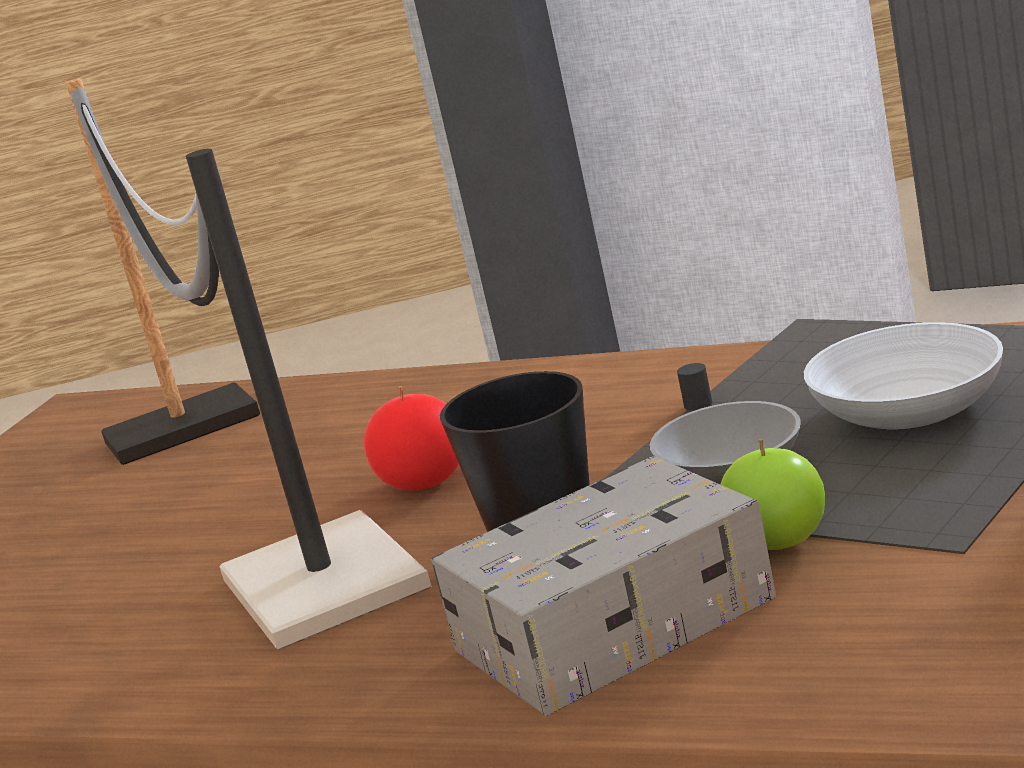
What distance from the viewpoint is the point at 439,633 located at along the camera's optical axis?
1.048m

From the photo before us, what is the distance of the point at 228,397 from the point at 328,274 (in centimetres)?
322.2

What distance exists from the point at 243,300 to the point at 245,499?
279mm

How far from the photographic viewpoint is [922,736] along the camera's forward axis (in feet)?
2.777

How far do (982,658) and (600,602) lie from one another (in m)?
0.197

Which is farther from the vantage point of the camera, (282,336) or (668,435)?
(282,336)

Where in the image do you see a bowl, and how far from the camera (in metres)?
(905,374), 1.225 metres

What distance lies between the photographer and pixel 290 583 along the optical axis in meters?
1.121

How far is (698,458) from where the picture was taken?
3.875ft

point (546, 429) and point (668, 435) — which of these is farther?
point (668, 435)

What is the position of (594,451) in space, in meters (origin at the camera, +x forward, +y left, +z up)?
(1.245, -0.058, -0.047)

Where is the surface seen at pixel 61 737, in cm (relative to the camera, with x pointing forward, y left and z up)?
(103.3, 26.2, -20.6)

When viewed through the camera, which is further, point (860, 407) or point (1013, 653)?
point (860, 407)

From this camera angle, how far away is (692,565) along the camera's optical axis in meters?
0.964

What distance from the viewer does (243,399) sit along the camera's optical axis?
1466mm

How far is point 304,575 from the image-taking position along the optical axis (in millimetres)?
1127

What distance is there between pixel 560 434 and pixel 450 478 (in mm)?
205

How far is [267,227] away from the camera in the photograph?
4.619 m
